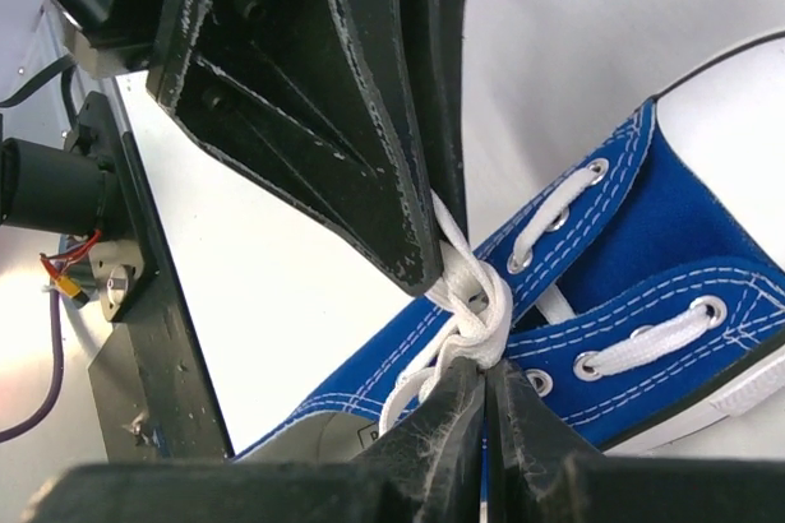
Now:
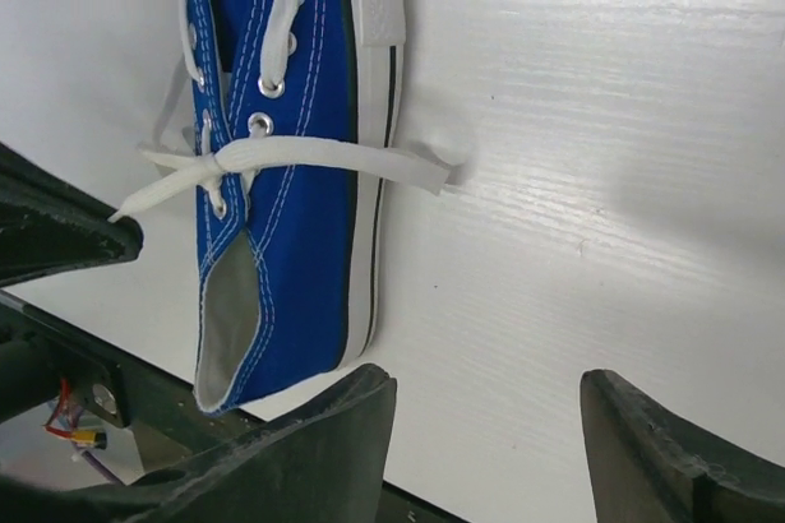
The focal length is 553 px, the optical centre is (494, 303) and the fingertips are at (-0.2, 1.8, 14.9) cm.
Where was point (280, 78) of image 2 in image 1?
[606, 373]
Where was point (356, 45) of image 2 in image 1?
[704, 399]
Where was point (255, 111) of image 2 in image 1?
[545, 371]
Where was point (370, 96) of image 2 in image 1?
[662, 437]
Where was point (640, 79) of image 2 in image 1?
out of view
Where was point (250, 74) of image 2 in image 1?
[580, 342]
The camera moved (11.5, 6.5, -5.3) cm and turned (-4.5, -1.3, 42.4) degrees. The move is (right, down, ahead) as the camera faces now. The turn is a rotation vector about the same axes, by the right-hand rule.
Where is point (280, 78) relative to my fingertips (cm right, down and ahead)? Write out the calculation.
Same point in image 1: (606, 373)
Lens distortion: small
Without the rotation = (606, 373) rotated by (4.5, 1.3, -42.4) degrees = (621, 235)
Parallax in x = 621 - 280 = 341 px
Pixels from centre = 621 - 494 = 127 px
Depth = (focal length * move right - pixels from centre * move ahead) / parallax = (553 * 11.5 - 127 * (-5.3)) / 341 = (6359.5 - (-673.1)) / 341 = 7032.6 / 341 = 20.6 cm
Right of the camera ≈ -8.1 cm
Down from the camera ≈ -8.5 cm
From the fingertips = (right, down, depth) - fingertips = (-8.1, -8.5, 20.6) - (-0.2, 1.8, 14.9) = (-7.9, -10.3, 5.7) cm
Would the fingertips close on that exact spot? no
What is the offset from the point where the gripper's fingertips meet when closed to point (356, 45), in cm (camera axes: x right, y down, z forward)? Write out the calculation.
Same point in image 1: (704, 399)
Lens distortion: small
Without the rotation = (704, 399) rotated by (4.5, 1.3, -42.4) degrees = (712, 187)
Parallax in x = 712 - 356 = 356 px
Pixels from centre = 712 - 494 = 218 px
Depth = (focal length * move right - pixels from centre * move ahead) / parallax = (553 * 11.5 - 218 * (-5.3)) / 356 = (6359.5 - (-1155.4)) / 356 = 7514.9 / 356 = 21.1 cm
Right of the camera ≈ -5.3 cm
Down from the camera ≈ -10.0 cm
From the fingertips = (right, down, depth) - fingertips = (-5.3, -10.0, 21.1) - (-0.2, 1.8, 14.9) = (-5.1, -11.8, 6.2) cm
Would the fingertips close on that exact spot? no
